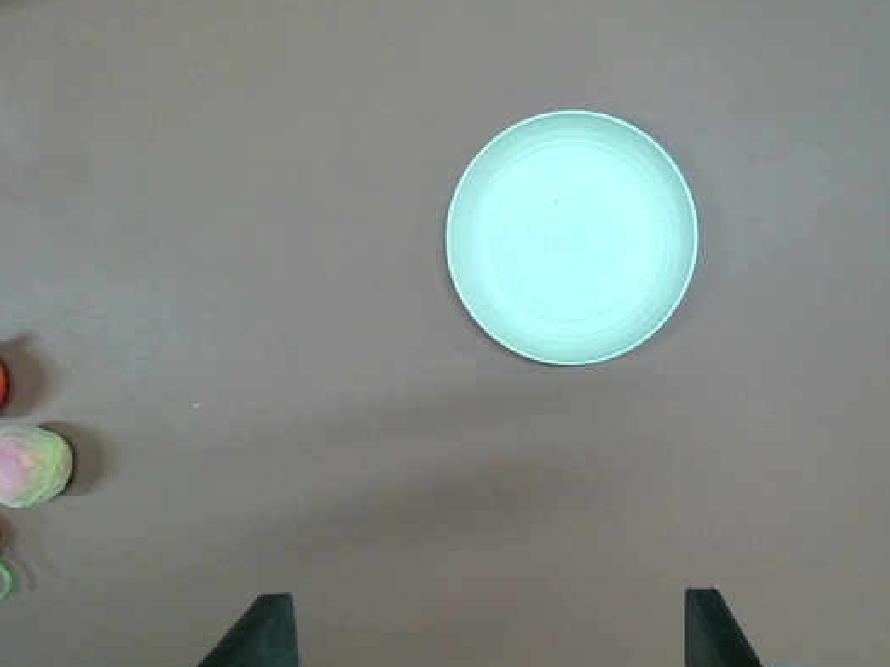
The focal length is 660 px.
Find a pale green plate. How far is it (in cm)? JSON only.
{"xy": [573, 215], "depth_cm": 60.4}
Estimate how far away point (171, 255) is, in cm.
62.8
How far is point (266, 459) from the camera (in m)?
0.646
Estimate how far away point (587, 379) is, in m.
0.624
